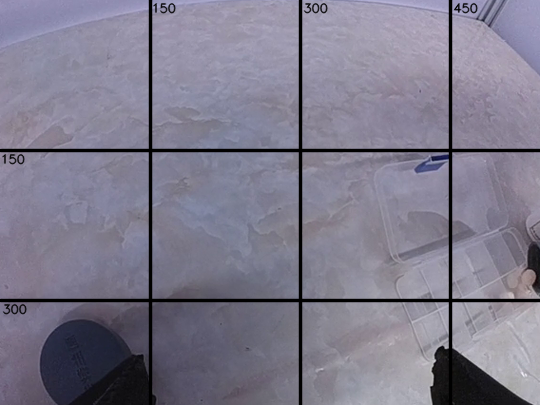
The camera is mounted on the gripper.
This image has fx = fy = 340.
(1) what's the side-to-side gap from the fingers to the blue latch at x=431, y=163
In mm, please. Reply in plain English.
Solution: Just about 108 millimetres to the right.
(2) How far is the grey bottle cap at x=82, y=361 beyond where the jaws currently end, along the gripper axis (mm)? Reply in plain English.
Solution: It's 26 millimetres.
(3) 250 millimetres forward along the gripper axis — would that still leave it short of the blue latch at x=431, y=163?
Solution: No.
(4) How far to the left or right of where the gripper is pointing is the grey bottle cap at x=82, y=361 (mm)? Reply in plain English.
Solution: 104 millimetres to the left, roughly.
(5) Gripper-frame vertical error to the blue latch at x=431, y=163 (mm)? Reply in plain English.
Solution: Offset is 13 millimetres up.
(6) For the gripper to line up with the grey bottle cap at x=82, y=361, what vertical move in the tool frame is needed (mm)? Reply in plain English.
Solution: Move 41 millimetres down.
